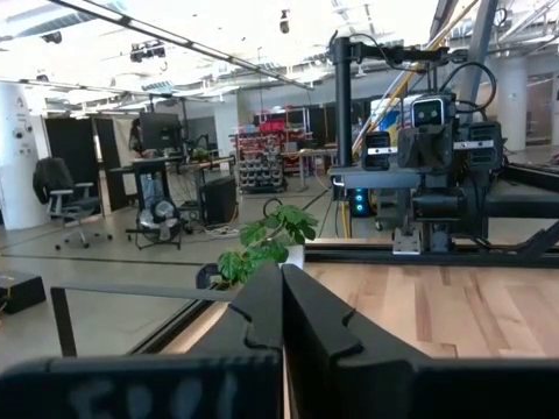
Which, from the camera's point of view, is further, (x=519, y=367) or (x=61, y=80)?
(x=61, y=80)

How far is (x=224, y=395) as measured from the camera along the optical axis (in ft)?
0.117

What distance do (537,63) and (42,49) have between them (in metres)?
5.270

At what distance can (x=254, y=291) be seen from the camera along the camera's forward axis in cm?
8.4

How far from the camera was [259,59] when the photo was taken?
4.394 m

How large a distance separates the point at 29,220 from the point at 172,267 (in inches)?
85.03

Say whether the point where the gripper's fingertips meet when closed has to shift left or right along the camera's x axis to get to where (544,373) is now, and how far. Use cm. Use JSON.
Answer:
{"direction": "right", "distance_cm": 2.4}

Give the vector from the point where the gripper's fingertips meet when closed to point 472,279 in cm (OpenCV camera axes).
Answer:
(26.0, 7.6, 42.3)

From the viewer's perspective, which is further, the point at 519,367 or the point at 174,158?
the point at 174,158

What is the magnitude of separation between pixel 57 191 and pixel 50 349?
1.649 m

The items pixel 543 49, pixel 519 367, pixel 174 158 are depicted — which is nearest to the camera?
pixel 519 367

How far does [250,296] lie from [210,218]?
11.545ft

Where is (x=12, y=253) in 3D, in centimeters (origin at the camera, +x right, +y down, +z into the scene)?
(-247.8, 40.5, 328.5)

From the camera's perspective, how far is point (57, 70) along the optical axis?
3899mm

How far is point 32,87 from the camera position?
12.658 ft

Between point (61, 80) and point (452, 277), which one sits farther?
point (61, 80)

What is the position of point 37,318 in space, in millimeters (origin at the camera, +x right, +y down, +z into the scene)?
(-1505, 679, 2215)

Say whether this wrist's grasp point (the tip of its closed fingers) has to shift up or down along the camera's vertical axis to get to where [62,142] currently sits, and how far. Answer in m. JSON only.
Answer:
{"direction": "up", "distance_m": 0.638}

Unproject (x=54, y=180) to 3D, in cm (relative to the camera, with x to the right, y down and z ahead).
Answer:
(-194.5, -24.7, 309.8)

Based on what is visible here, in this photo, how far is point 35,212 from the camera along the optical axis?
3.832 metres

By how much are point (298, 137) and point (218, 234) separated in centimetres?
161.8

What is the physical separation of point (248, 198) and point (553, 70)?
3.534 meters

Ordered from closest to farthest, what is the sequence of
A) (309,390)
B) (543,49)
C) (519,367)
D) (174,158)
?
(519,367)
(309,390)
(174,158)
(543,49)

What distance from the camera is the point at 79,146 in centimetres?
341.8

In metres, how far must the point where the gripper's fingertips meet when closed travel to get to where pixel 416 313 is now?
0.405

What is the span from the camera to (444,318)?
1.473 ft

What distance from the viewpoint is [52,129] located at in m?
3.264
